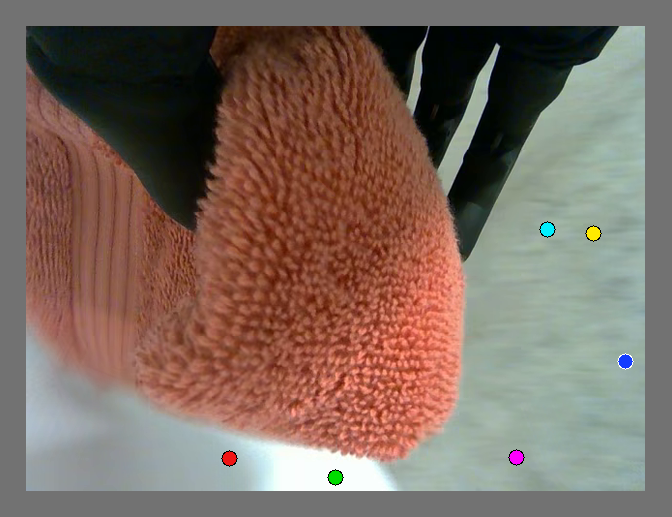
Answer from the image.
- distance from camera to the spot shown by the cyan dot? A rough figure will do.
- Depth: 53 cm.
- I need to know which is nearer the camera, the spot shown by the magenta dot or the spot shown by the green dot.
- That would be the spot shown by the green dot.
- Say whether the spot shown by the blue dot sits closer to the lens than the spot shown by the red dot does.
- No
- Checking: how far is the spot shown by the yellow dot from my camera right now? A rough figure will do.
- The spot shown by the yellow dot sits about 51 cm away.
